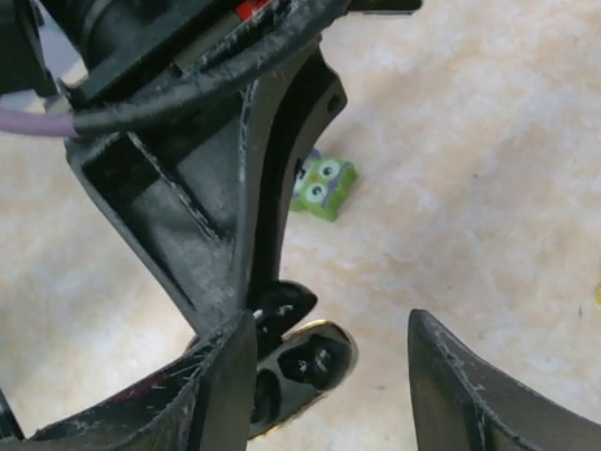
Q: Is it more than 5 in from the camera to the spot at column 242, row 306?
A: Yes
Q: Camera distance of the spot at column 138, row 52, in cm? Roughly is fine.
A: Estimated at 20 cm.
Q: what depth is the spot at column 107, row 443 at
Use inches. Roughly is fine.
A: The camera is 3 in from the spot at column 107, row 443.
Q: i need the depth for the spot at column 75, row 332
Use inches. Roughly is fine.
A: Depth: 19 in.
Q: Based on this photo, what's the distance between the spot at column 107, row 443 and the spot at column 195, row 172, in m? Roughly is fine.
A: My estimate is 0.14 m.
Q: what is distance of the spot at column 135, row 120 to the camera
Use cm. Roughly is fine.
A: It's roughly 19 cm from the lens.
